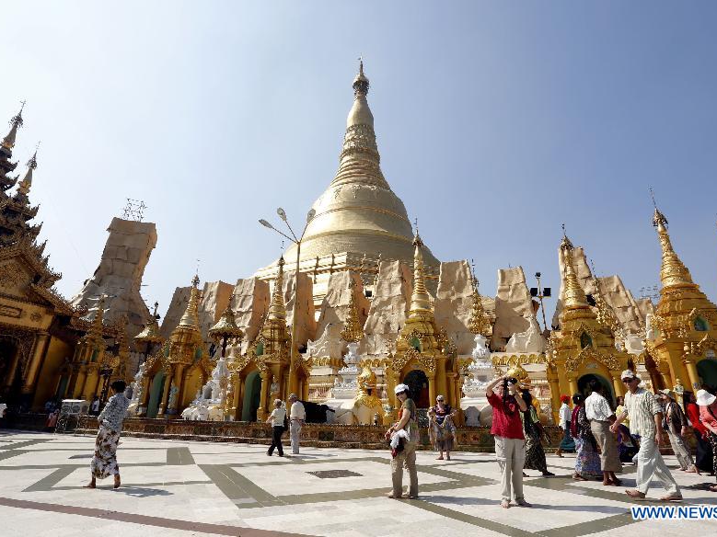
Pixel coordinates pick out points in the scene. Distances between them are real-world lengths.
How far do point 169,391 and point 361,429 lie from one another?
12.3 m

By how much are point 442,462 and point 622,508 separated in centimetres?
452

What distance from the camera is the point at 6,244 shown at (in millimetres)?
24975

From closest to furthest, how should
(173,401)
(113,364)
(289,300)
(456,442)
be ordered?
1. (456,442)
2. (173,401)
3. (113,364)
4. (289,300)

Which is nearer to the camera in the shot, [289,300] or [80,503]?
[80,503]

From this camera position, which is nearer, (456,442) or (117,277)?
(456,442)

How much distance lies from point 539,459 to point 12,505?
6965 mm

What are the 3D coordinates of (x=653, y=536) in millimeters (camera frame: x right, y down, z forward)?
(2338, 2128, 3357)

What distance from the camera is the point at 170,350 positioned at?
840 inches

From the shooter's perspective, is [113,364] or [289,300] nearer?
[113,364]

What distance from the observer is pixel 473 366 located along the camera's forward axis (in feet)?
64.8

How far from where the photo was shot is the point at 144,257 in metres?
46.7

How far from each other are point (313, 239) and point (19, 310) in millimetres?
28281

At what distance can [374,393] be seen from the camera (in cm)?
1782

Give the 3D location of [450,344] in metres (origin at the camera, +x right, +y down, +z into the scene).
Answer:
(3.49, 2.87, 16.07)

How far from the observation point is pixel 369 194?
49.9m

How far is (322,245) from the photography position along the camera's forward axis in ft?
150

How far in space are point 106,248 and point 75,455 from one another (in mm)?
42551

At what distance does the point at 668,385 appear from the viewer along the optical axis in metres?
16.1

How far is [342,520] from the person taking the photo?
378 cm

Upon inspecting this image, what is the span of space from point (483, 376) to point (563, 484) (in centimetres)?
1388

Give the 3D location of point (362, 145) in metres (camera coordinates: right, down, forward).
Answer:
(0.51, -16.32, 56.46)

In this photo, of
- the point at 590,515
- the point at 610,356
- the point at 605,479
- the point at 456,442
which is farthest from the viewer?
the point at 610,356
